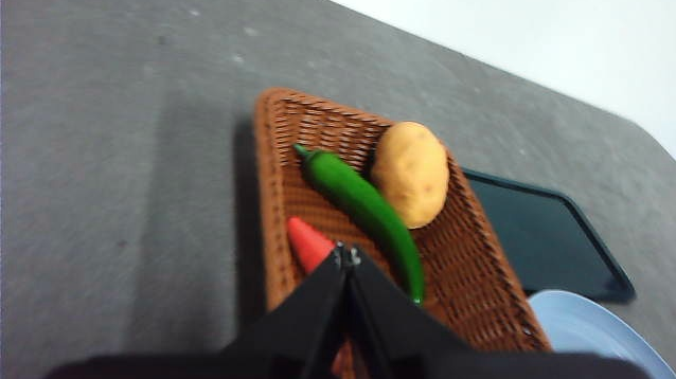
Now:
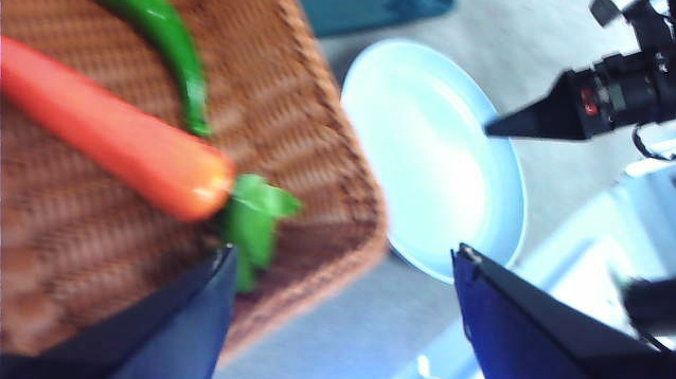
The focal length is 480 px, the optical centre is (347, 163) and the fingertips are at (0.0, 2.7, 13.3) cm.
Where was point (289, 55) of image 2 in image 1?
[495, 281]
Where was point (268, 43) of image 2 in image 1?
[476, 273]
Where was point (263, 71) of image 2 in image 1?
[470, 294]
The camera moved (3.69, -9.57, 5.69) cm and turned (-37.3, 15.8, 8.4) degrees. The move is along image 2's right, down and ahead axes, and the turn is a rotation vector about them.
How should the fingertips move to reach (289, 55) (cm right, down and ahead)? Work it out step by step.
Match in image 1: (495, 281)
Lens distortion: small
With the camera's turn undone = (495, 281) rotated by (37.3, -15.8, -8.4) degrees = (351, -59)
Parallax in y = -59 - 55 = -114 px
Pixels from centre = -59 - 163 = -222 px
Depth = (focal length × move down - pixels from centre × move ahead) / parallax = (480 × (-9.57) - (-222) × 5.69) / (-114) = (-4593.6 - (-1263.18)) / (-114) = -3330.42 / (-114) = 29.2 cm
Right of the camera = (x - centre x) × depth / focal length = (289 - 347) × 29.2 / 480 = -3.5 cm
Down from the camera = (y - centre y) × depth / focal length = (55 - 163) × 29.2 / 480 = -6.6 cm
Offset = (right, down, depth) - fingertips = (-3.5, -6.6, 29.2) - (0.0, 2.7, 13.3) = (-3.5, -9.3, 15.9) cm
Would the fingertips close on that exact spot? no
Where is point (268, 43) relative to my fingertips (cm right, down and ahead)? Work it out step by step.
Match in image 1: (476, 273)
Lens distortion: small
With the camera's turn undone = (476, 273) rotated by (37.3, -15.8, -8.4) degrees = (332, -65)
Parallax in y = -65 - 43 = -108 px
Pixels from centre = -65 - 163 = -228 px
Depth = (focal length × move down - pixels from centre × move ahead) / parallax = (480 × (-9.57) - (-228) × 5.69) / (-108) = (-4593.6 - (-1297.32)) / (-108) = -3296.28 / (-108) = 30.5 cm
Right of the camera = (x - centre x) × depth / focal length = (268 - 347) × 30.5 / 480 = -5.0 cm
Down from the camera = (y - centre y) × depth / focal length = (43 - 163) × 30.5 / 480 = -7.6 cm
Offset = (right, down, depth) - fingertips = (-5.0, -7.6, 30.5) - (0.0, 2.7, 13.3) = (-5.0, -10.3, 17.2) cm
Would the fingertips close on that exact spot? no
